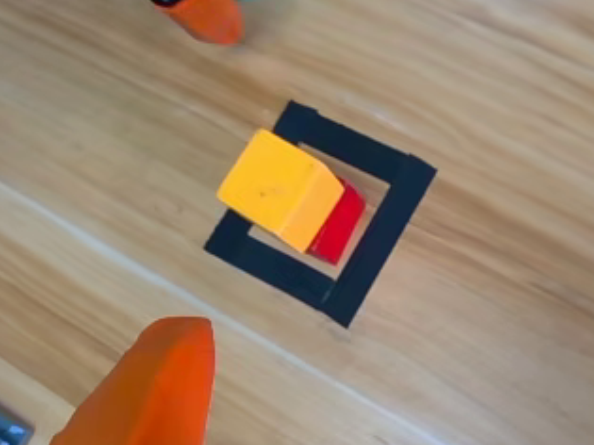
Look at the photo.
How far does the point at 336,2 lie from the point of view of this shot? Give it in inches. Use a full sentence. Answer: From the lens, the point at 336,2 is about 18.3 inches away.
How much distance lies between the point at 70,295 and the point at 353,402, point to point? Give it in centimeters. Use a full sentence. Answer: The segment joining the point at 70,295 and the point at 353,402 has a length of 18.9 centimeters.
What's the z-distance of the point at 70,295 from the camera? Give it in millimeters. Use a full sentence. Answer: Along the camera's viewing axis, the point at 70,295 is 466 millimeters out.
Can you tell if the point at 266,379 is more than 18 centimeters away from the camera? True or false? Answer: true
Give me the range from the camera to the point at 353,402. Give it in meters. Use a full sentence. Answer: Relative to the camera, the point at 353,402 sits at a depth of 0.391 meters.
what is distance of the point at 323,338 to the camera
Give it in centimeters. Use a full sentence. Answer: The point at 323,338 appears at a camera distance of 40.6 centimeters.
